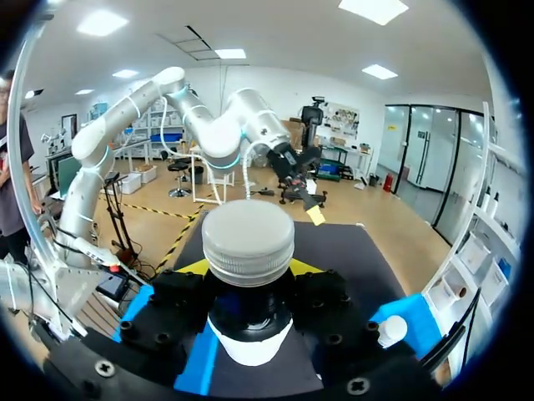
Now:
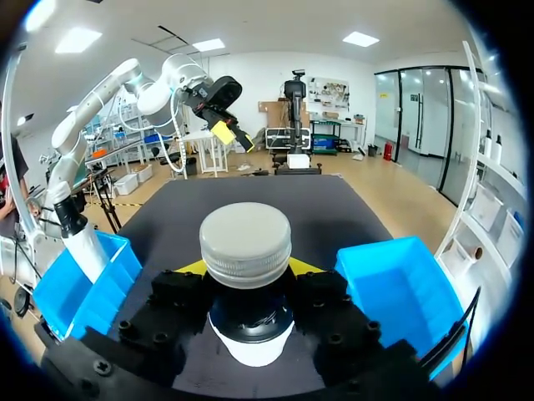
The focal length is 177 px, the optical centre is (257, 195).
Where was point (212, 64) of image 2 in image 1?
[229, 73]
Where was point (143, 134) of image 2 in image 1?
[150, 132]
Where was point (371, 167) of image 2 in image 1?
[371, 197]
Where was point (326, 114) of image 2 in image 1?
[334, 140]
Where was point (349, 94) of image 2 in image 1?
[358, 123]
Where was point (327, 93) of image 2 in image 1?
[338, 119]
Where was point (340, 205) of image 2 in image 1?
[366, 259]
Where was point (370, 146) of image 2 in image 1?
[371, 176]
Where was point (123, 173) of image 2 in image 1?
[125, 169]
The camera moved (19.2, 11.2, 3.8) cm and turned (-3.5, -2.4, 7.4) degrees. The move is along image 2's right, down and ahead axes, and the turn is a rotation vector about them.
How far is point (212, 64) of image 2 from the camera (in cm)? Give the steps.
Same point in image 1: (229, 73)
Lens distortion: too large to triangulate
Estimated depth ≈ 337.8 cm
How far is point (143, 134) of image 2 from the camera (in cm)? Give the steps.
Same point in image 1: (150, 132)
Lens distortion: too large to triangulate
Estimated depth ≈ 381.9 cm
